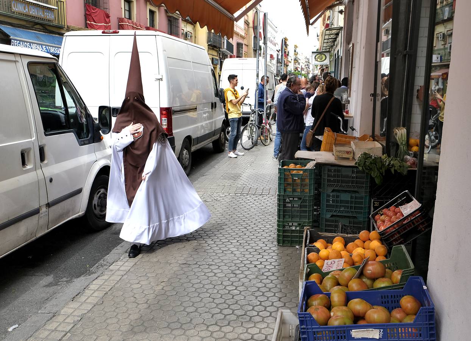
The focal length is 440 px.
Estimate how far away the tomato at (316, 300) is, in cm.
256.2
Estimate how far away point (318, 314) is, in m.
2.396
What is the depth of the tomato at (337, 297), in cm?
256.1
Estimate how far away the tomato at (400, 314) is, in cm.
238.7
